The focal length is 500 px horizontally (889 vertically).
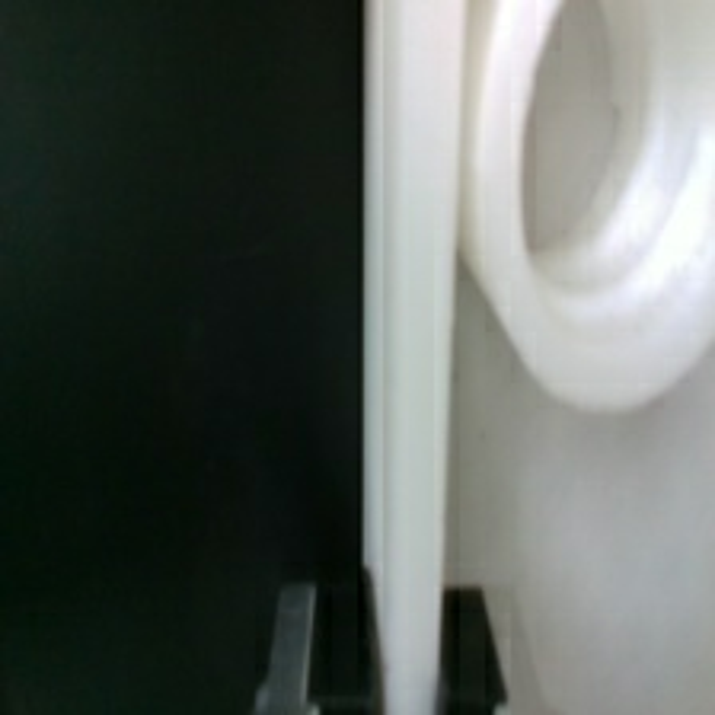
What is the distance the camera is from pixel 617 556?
12.1 centimetres

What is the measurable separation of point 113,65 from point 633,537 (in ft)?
0.41

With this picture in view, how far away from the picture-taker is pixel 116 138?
9.2 centimetres

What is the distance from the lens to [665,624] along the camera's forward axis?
0.430 feet

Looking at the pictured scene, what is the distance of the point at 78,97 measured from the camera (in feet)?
0.29

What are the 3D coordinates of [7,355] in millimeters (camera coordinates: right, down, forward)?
(-66, 0, 94)

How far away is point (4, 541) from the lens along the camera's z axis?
0.327ft

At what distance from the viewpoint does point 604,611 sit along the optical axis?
0.12 metres

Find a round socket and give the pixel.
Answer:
(592,225)

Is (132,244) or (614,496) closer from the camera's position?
(132,244)

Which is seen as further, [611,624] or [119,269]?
[611,624]

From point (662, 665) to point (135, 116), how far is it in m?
0.15

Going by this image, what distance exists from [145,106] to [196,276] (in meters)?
0.02

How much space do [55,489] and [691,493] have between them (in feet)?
0.47

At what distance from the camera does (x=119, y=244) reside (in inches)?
3.73

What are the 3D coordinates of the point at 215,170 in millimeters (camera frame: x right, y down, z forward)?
(-28, -19, 96)

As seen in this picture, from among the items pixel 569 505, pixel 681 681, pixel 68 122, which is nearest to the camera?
pixel 68 122

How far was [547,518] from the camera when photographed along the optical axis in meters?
0.11
